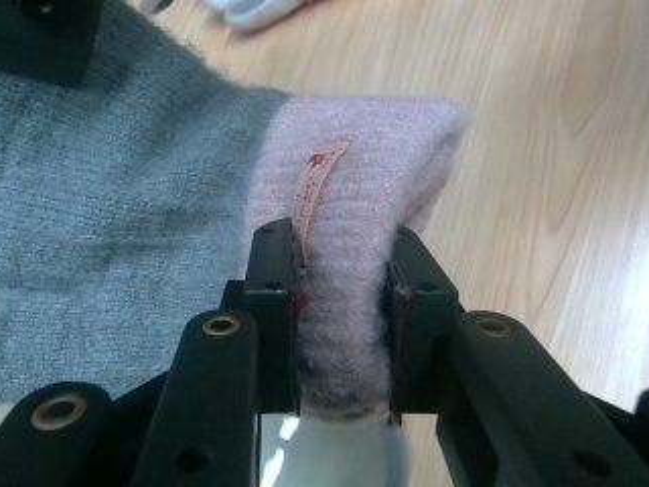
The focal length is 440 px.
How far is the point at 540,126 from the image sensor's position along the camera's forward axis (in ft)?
0.856

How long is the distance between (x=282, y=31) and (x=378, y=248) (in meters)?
0.323

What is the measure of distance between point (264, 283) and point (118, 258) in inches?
2.68

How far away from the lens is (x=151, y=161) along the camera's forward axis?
131 mm

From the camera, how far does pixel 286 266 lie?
0.081 meters

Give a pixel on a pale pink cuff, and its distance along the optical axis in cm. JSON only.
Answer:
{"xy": [357, 153], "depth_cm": 10.7}

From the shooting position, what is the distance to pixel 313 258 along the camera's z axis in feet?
0.320

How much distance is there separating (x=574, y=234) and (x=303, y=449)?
0.179 metres

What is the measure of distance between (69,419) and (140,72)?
107mm

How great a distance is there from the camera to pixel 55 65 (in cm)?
8.2

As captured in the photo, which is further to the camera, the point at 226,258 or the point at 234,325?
the point at 226,258

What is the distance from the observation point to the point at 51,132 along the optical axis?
0.367 feet

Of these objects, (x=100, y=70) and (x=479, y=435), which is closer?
(x=479, y=435)

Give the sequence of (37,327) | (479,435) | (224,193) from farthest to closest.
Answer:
(224,193), (37,327), (479,435)

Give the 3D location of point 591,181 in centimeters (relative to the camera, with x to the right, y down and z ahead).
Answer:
(13.9, -3.2, 24.1)

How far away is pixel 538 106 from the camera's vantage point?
0.266 metres

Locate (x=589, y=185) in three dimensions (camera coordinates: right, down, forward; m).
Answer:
(0.138, -0.030, 0.241)

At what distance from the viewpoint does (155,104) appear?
130 mm
